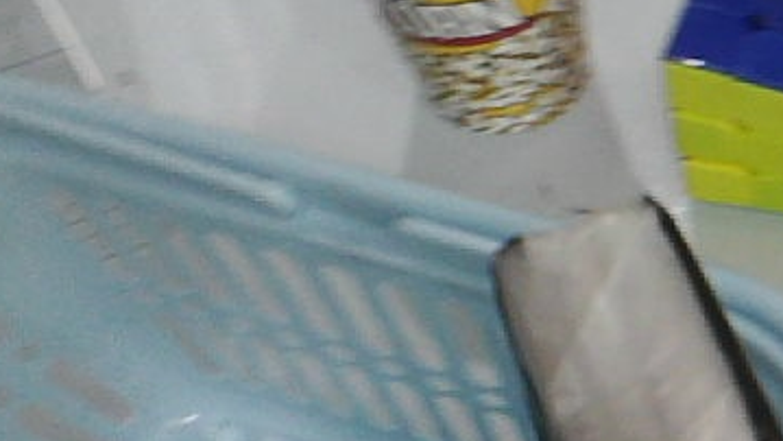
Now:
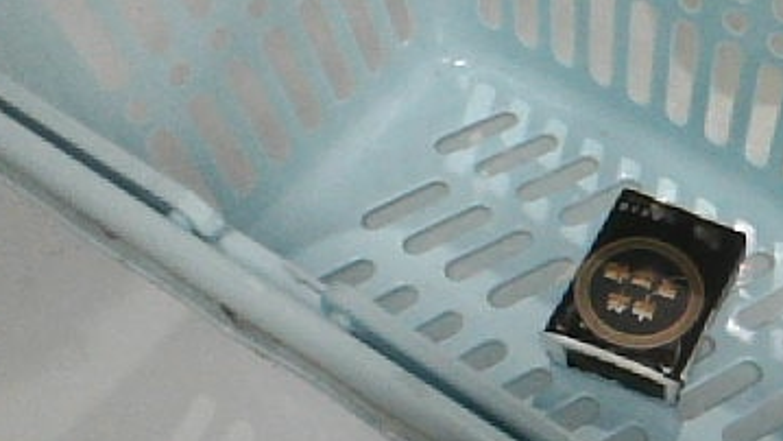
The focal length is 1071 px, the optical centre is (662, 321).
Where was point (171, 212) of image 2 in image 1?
out of view
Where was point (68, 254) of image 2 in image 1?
out of view
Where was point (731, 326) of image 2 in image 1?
out of view
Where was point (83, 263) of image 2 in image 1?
out of view
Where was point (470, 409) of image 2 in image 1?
out of view
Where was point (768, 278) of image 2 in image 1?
out of view
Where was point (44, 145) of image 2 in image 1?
out of view
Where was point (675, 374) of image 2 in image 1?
out of view
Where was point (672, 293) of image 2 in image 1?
out of view
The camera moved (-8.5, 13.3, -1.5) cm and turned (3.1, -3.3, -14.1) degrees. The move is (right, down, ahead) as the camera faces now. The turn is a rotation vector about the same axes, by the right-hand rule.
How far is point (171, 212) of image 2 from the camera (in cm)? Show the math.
Match in image 1: out of view, so can't triangulate
Estimated depth ≈ 23.4 cm
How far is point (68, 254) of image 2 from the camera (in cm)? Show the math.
Match in image 1: out of view, so can't triangulate
Estimated depth ≈ 44.1 cm
